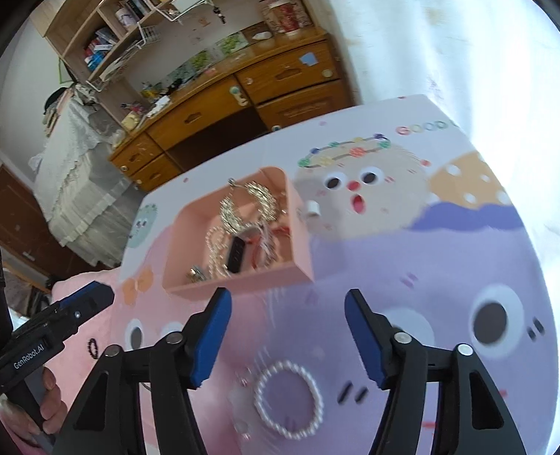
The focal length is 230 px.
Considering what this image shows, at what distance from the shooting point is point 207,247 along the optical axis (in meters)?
0.307

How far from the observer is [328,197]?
26.5 cm

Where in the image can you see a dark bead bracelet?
[92, 348]

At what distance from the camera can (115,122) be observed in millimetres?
998

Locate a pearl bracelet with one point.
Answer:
[288, 400]

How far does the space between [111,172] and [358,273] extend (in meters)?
1.416

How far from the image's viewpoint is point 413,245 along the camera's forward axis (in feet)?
0.630

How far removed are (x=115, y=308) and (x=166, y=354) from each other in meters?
0.433

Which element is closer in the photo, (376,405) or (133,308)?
(376,405)

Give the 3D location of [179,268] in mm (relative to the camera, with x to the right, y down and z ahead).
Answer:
(-134, 53, 278)

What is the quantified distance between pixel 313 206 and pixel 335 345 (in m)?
0.137

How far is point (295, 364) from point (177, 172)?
111.5 cm

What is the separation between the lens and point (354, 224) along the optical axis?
232 mm

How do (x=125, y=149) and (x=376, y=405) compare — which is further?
(x=125, y=149)

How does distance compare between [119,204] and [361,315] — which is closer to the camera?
[361,315]

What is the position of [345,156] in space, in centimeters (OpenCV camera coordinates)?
(8.8, -9.6, 28.8)

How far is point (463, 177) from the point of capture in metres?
0.197

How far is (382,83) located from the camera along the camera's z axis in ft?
1.196

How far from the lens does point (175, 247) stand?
0.285 meters
